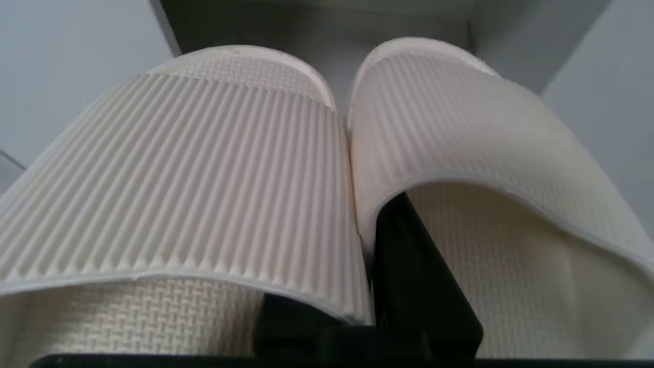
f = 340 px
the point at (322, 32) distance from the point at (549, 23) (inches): 11
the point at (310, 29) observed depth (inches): 18
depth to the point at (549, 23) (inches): 10
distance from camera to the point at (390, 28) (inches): 18
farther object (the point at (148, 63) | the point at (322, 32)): point at (322, 32)
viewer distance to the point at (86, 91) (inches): 10
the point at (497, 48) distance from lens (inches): 14
